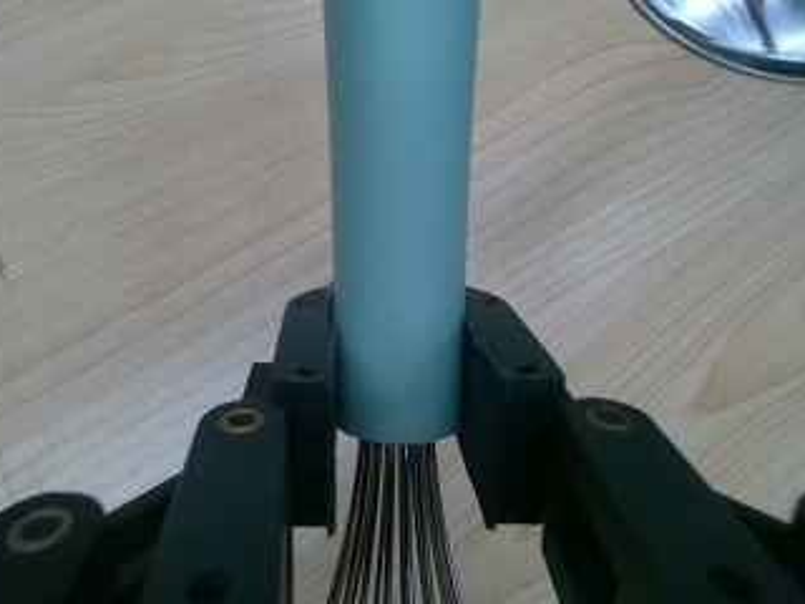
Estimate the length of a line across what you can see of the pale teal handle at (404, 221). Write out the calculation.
Physical span ≈ 2.0 cm
Opposite edges: (335, 221), (464, 221)
Span in the image = 464 − 335 = 129 px
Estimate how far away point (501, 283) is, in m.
0.20
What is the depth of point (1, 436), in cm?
18.1
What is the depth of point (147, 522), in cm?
6.7
